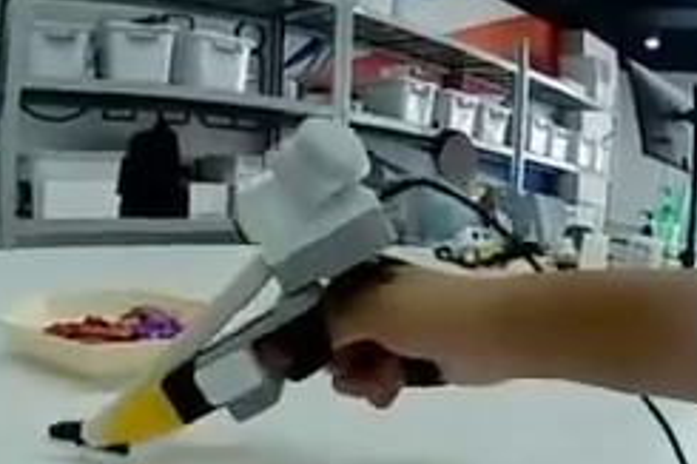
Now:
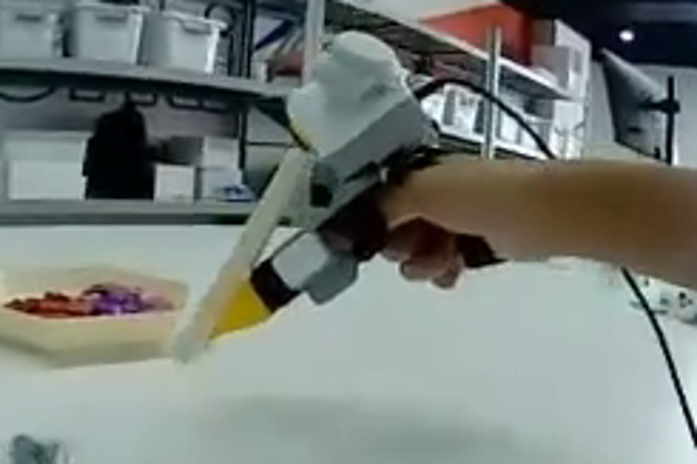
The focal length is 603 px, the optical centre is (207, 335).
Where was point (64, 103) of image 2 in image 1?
[96, 123]
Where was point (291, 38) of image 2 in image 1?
[321, 55]
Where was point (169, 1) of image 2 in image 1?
[199, 20]
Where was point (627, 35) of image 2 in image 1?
[652, 43]
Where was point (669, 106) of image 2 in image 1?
[696, 116]
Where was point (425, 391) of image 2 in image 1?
[450, 412]
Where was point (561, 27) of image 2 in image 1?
[588, 36]
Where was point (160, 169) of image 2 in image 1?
[194, 187]
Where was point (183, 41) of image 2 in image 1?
[214, 60]
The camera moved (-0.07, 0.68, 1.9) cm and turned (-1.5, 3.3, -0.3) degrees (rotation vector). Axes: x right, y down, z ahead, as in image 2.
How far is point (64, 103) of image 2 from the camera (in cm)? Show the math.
Same point in image 1: (96, 123)
Lens distortion: too large to triangulate
Estimated depth ≈ 266.0 cm
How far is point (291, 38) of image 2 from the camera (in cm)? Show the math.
Same point in image 1: (321, 55)
Lens distortion: too large to triangulate
Estimated depth ≈ 302.6 cm
